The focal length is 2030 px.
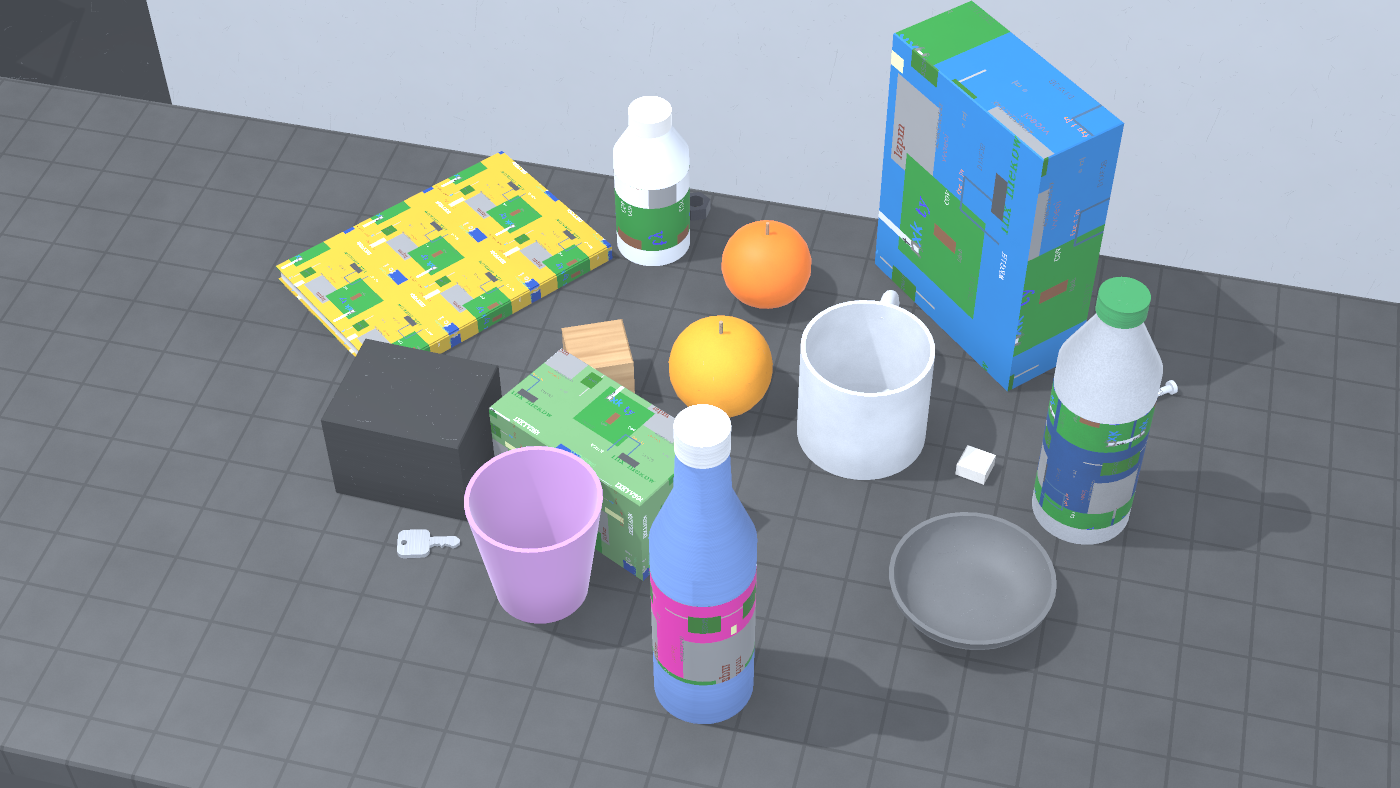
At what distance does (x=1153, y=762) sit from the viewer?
3.881ft

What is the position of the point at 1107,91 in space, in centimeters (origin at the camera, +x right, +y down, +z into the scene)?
(35.8, -26.6, 178.5)

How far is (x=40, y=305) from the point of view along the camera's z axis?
4.740ft

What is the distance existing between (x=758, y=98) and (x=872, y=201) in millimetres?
154

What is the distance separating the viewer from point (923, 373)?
1285mm

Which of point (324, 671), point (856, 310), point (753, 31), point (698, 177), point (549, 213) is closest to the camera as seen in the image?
point (324, 671)

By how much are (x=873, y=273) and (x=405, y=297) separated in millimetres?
334

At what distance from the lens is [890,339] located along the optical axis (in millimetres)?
1346

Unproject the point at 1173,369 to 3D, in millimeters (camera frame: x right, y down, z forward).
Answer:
(326, -17, 1397)

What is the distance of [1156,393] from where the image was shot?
121.1cm

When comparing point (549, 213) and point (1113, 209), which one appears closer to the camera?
point (549, 213)

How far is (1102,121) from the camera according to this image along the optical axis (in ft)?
4.12

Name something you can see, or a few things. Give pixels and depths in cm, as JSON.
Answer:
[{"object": "block", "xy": [975, 464], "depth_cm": 132.4}, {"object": "mug", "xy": [864, 364], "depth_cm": 137.0}]

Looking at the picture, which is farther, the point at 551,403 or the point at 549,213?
the point at 549,213

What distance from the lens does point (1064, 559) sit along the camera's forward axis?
1.28 meters

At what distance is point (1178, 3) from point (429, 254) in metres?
0.68

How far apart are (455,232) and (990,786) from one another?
1.882ft

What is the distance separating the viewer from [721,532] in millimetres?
1090
